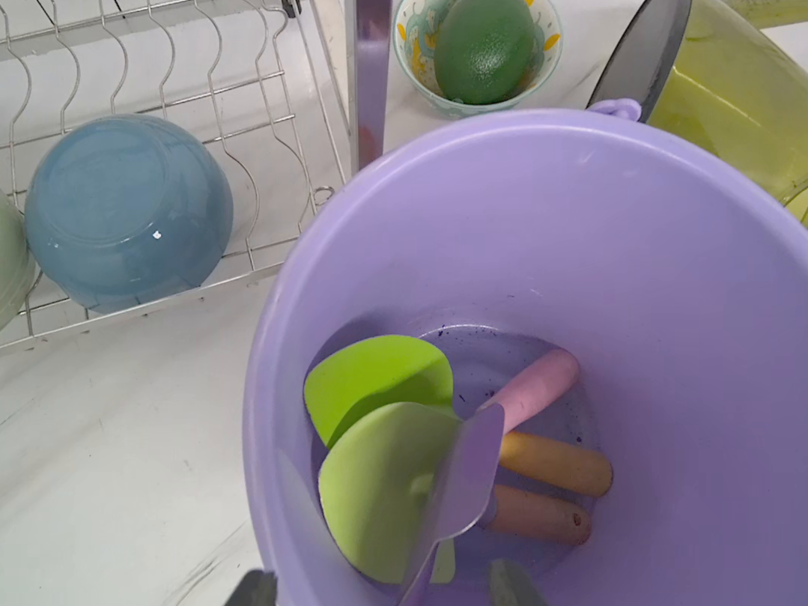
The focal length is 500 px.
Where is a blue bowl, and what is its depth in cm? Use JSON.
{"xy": [126, 215], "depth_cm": 26.2}
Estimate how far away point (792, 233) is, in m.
0.174
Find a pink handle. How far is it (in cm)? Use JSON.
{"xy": [538, 382], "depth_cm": 28.6}
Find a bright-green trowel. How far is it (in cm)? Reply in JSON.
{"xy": [375, 378], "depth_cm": 22.4}
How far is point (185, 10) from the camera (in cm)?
40.4
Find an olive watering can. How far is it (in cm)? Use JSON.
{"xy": [748, 106], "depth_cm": 28.2}
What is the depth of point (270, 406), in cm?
15.6
